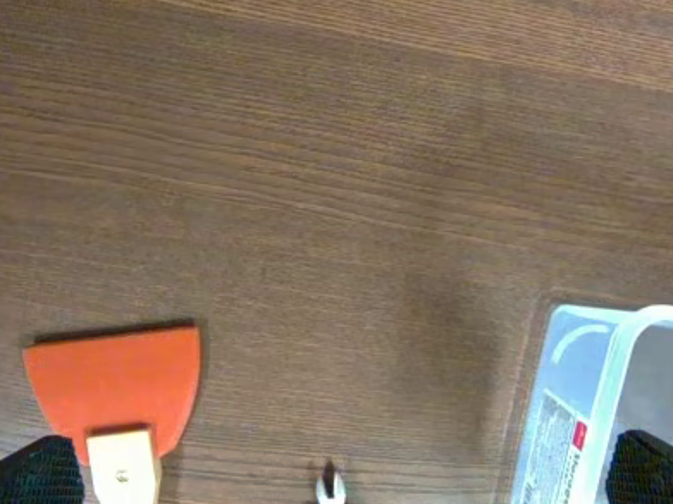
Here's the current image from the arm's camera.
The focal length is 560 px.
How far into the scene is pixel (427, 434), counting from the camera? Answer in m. 0.331 m or so.
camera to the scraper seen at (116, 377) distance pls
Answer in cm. 31.8 cm, roughly.
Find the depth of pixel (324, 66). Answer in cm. Close to 32.4 cm.
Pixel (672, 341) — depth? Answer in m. That's 0.333 m.
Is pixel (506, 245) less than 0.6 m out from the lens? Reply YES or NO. YES
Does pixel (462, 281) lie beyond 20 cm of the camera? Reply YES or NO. YES
